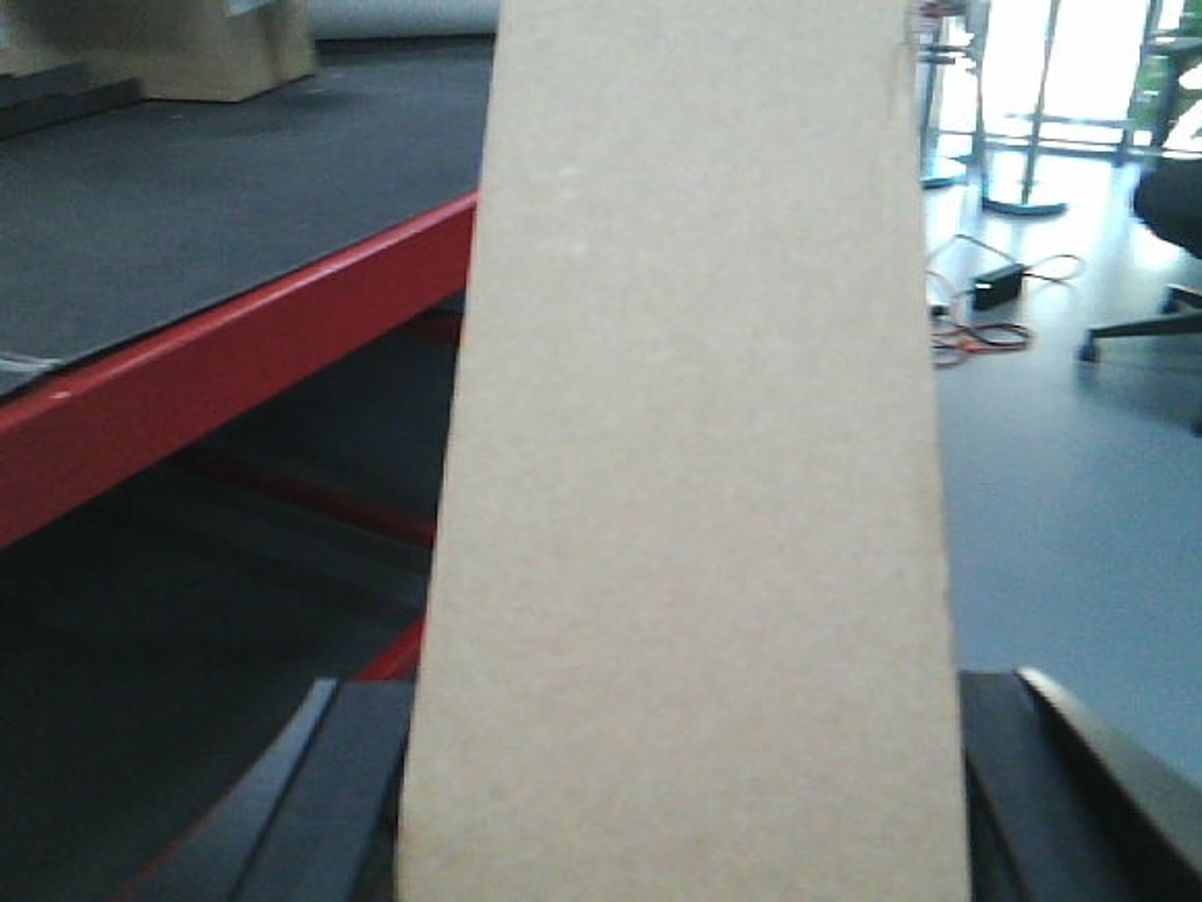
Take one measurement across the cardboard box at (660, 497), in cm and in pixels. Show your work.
Physical size ≈ 4.4 cm
Endpoints: (442, 497), (941, 497)
Size in the image = 941 - 442 = 499 px
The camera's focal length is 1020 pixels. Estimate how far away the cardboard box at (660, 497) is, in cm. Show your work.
Depth = focal length × physical size / size in the image = 1020 × 4.4 / 499 = 9.0 cm
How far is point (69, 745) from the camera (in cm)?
155.7
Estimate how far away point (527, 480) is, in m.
0.09
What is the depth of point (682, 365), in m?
0.10
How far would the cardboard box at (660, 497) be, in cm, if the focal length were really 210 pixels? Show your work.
Depth = focal length × physical size / size in the image = 210 × 4.4 / 499 = 1.9 cm
